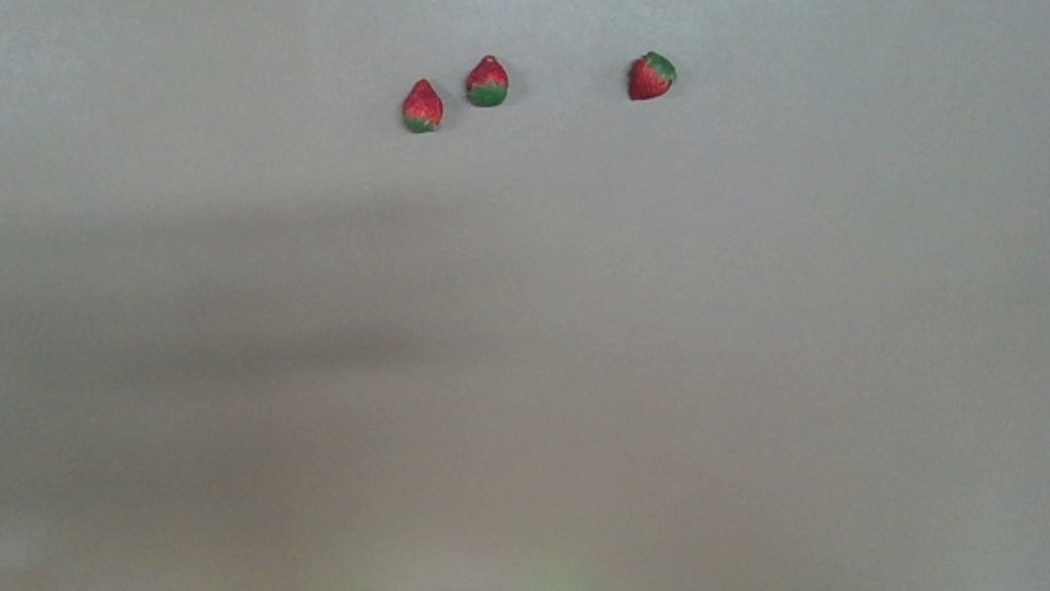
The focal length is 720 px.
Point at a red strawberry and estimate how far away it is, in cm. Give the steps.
Position in the image: (487, 78)
Edges: (487, 56), (487, 106)
Apparent span = 106 - 56 = 50 px
Actual span ≈ 3.7 cm
Depth = focal length × actual span / apparent span = 720 × 3.7 / 50 = 53.3 cm
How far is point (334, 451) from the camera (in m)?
0.691
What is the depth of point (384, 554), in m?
0.735
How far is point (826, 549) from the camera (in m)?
0.725
